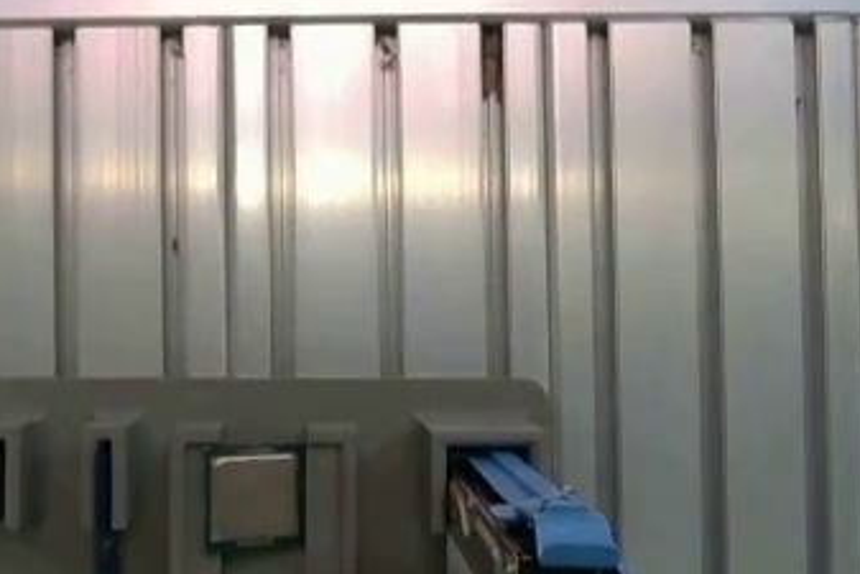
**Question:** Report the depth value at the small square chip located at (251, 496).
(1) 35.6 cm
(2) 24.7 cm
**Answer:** 1

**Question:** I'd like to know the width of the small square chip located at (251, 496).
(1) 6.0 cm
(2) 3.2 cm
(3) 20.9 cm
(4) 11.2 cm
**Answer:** 2

